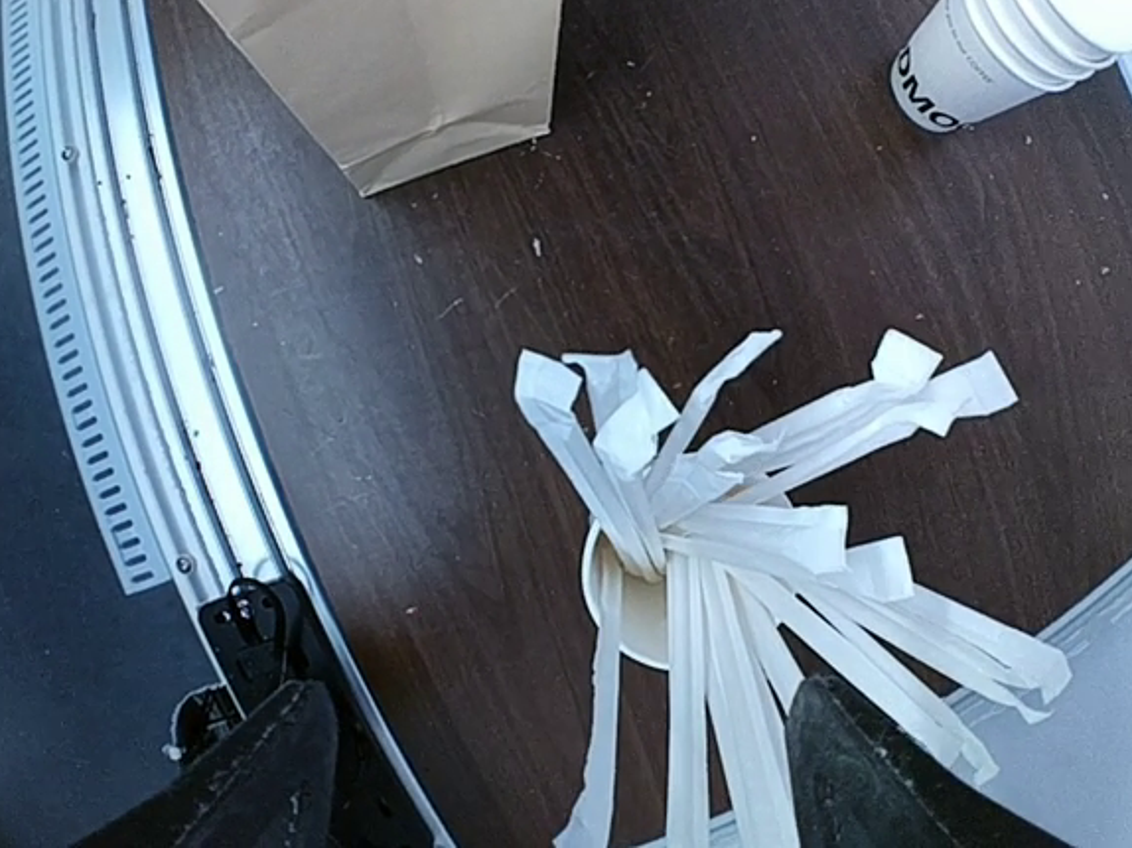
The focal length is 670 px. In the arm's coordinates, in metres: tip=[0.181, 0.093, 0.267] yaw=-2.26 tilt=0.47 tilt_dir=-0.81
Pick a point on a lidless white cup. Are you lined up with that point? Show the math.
Lidless white cup: pixel (643, 639)
Where the gripper would land: (531, 497)
Offset right in the picture ≈ 0.040 m
Offset up in the picture ≈ -0.042 m
Picture right, in the arm's axes = (cos(yaw), sin(yaw)) = (cos(-2.26), sin(-2.26)) = (-0.636, -0.772)
Picture up, in the arm's axes = (-sin(yaw), cos(yaw)) = (0.772, -0.636)
Move = offset right × picture right + offset up × picture up = 0.040 × (-0.636, -0.772) + (-0.042) × (0.772, -0.636) = (-0.058, -0.004) m
New position = tip + move = (0.181, 0.093) + (-0.058, -0.004) = (0.123, 0.089) m
Distance to move = √((-0.058)² + (-0.004)²) = 0.058 m
Lined up (within 0.02 m)? 0.058 ≥ 0.02, so no
